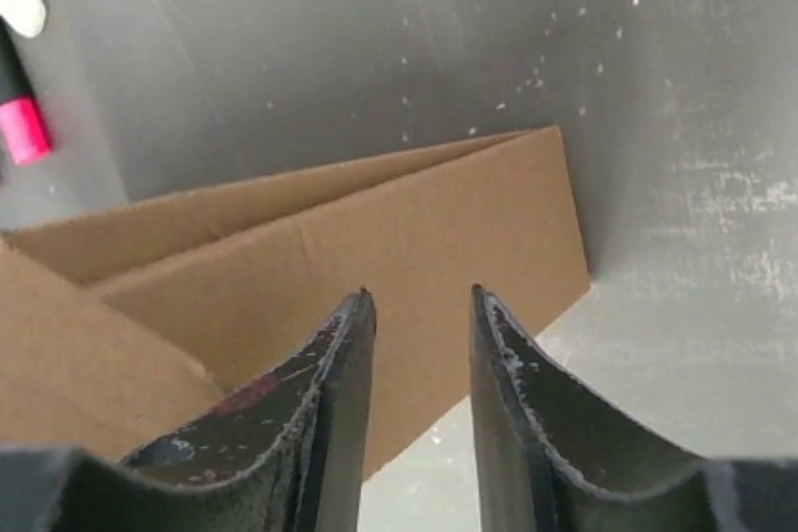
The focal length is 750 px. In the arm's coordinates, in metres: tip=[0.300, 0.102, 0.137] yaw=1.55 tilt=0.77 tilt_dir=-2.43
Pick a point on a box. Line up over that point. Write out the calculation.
Box: at (90, 331)
Spot straight below the gripper: (626, 165)
Offset right in the picture ≈ -0.022 m
Offset up in the picture ≈ 0.013 m, ignoring height (the point only appears below the landing spot because of the viewpoint)
Picture right, in the arm's axes = (cos(yaw), sin(yaw)) = (cos(1.55), sin(1.55)) = (0.021, 1.000)
Picture up, in the arm's axes = (-sin(yaw), cos(yaw)) = (-1.000, 0.021)
Move = offset right × picture right + offset up × picture up = -0.022 × (0.021, 1.000) + 0.013 × (-1.000, 0.021) = (-0.013, -0.022) m
Goal = tip + move = (0.300, 0.102) + (-0.013, -0.022) = (0.287, 0.080) m
Length of the move = √((-0.013)² + (-0.022)²) = 0.026 m
Lined up to begin with (within 0.02 m)? 0.026 ≥ 0.02, so no
